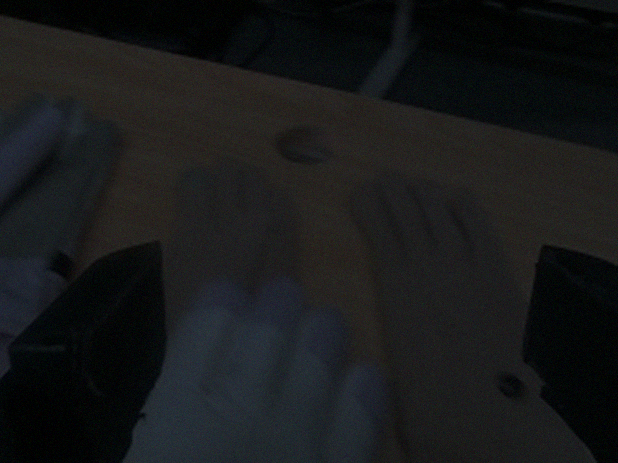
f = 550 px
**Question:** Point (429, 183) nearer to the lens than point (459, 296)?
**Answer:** nope

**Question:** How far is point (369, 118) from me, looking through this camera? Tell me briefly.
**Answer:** By my estimate, point (369, 118) is 459mm from the camera.

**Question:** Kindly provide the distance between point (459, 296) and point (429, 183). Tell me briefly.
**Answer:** From point (459, 296) to point (429, 183) it is 104mm.

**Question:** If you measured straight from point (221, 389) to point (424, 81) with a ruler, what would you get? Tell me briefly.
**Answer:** The distance from point (221, 389) to point (424, 81) is 1578mm.

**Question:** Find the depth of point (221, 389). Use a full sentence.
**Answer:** The distance from the camera to point (221, 389) comes out to 229mm.

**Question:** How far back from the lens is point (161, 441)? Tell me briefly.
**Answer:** By my estimate, point (161, 441) is 216mm from the camera.

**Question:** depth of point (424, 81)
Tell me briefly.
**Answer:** The depth of point (424, 81) is 1670mm.

